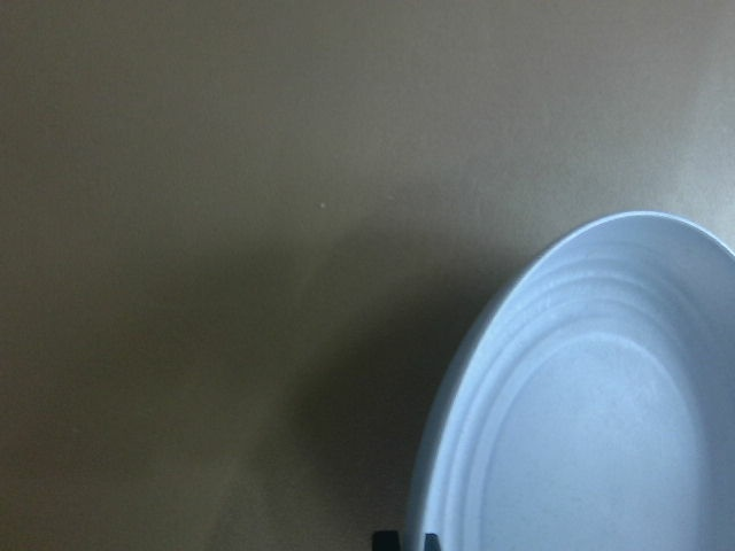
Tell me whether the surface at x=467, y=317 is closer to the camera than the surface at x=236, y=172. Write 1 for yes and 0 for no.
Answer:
0
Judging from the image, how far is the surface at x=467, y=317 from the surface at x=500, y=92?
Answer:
Around 0.089 m
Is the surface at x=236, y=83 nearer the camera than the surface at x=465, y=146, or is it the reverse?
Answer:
The surface at x=236, y=83
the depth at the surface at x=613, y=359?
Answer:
Around 0.218 m
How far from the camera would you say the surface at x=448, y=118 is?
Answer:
Around 0.199 m
